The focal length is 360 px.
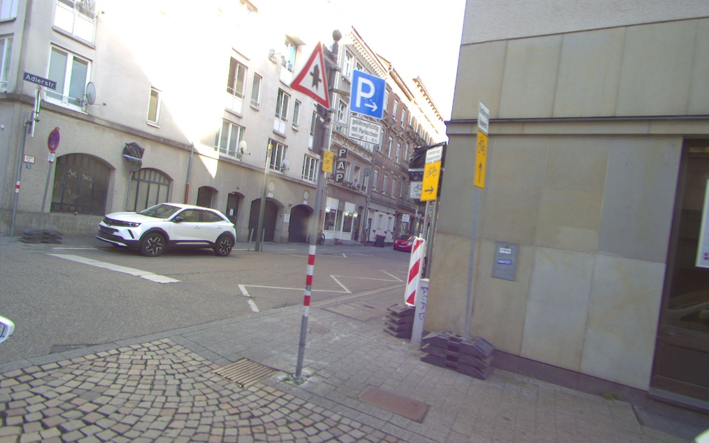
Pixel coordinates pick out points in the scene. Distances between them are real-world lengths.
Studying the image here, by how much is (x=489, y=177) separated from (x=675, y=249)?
6.61 feet

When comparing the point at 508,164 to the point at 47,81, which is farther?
the point at 47,81

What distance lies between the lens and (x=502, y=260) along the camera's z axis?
452 centimetres

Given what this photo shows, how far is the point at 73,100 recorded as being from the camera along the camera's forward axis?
1099 centimetres

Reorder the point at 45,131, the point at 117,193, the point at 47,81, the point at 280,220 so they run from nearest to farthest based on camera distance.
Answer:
1. the point at 47,81
2. the point at 45,131
3. the point at 117,193
4. the point at 280,220

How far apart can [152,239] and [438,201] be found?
8324 mm

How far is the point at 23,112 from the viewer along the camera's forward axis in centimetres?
981

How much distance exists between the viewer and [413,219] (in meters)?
44.2

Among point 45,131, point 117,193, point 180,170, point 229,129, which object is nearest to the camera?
point 45,131

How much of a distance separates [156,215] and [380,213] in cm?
2454

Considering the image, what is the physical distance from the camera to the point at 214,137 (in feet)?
51.3

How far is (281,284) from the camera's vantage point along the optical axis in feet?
27.9

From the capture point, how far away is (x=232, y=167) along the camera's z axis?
16.8 m

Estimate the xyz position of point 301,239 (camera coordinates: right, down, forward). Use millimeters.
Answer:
(-3540, 469, 23691)

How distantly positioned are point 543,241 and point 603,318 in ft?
3.24

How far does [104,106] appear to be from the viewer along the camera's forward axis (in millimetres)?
11611

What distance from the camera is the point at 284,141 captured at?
19968mm

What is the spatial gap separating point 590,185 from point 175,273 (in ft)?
24.8

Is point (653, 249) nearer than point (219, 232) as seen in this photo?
Yes

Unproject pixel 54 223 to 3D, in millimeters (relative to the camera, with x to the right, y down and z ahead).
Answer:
(-8892, -209, 10743)

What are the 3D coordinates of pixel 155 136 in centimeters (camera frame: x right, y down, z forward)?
(-725, -332, 1318)

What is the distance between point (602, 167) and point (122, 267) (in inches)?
341

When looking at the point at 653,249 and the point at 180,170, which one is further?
the point at 180,170
